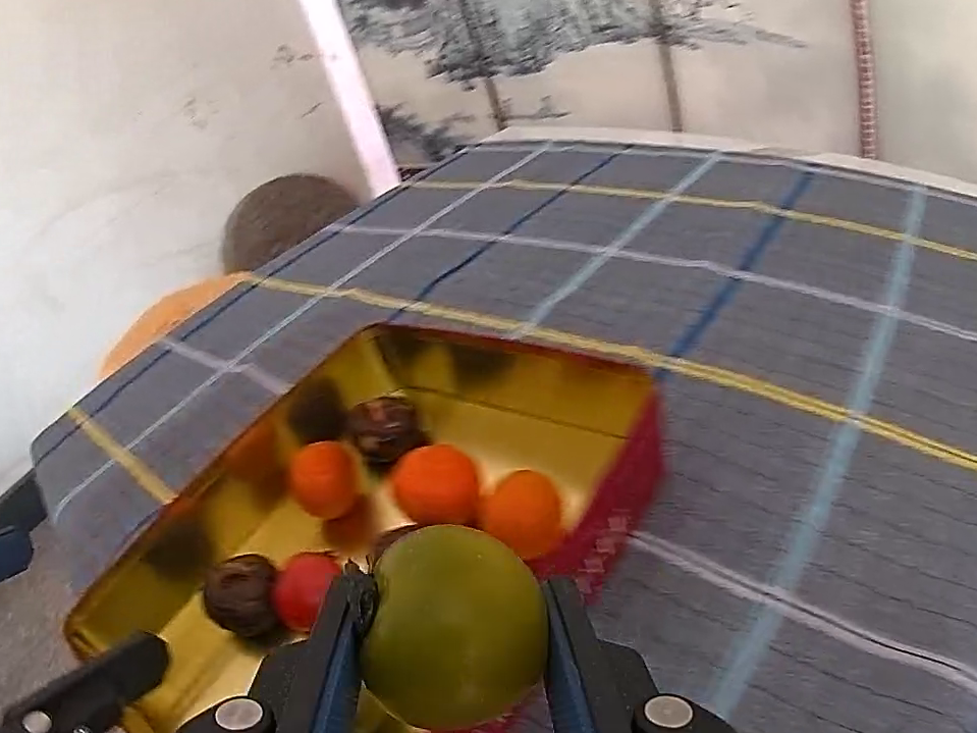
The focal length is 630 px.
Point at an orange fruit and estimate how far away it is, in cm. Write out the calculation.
Pixel: (435, 479)
Edge pixels: (391, 483), (480, 483)
Apparent size = 480 - 391 = 89 px
Real size ~ 3.8 cm
Depth = focal length * real size / apparent size = 630 * 3.8 / 89 = 26.9 cm
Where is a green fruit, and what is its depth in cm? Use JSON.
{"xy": [452, 649], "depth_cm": 9.5}
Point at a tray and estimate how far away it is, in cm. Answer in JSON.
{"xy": [577, 419], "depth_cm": 29.7}
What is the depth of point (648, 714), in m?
0.072
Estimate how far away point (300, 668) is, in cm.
8.4
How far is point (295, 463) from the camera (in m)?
0.290
